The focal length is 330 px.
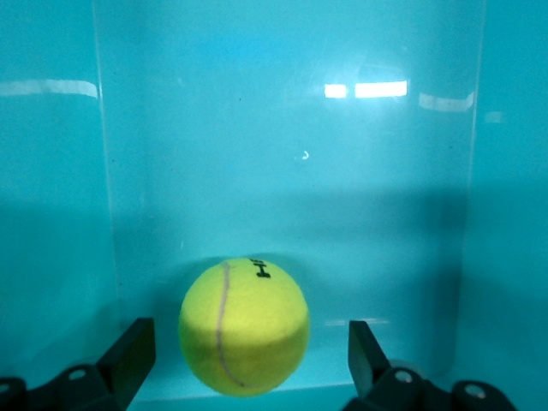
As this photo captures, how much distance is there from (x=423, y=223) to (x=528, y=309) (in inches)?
2.72

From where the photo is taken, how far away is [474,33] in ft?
0.640

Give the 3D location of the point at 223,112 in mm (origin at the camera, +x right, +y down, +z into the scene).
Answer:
(-29, -53, 185)

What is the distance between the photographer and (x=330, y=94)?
19.0 centimetres

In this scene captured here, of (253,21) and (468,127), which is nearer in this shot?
(253,21)

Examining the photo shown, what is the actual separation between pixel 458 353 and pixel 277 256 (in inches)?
5.52

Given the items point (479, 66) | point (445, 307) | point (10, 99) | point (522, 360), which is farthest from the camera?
point (445, 307)

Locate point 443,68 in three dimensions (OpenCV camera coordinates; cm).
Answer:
(10.0, -8.2, 19.6)

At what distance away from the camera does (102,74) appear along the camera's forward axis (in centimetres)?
17.4

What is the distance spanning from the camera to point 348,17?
0.185 meters

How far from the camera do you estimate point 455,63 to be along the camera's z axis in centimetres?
19.6

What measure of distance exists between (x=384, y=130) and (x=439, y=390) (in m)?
0.140

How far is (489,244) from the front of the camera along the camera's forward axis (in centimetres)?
19.4

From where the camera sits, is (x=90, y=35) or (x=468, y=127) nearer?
(x=90, y=35)

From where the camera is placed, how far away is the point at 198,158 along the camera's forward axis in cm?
18.7

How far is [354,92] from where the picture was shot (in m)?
0.192

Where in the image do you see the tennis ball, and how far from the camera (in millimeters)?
(244, 326), 143 millimeters

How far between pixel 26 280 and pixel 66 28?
110mm
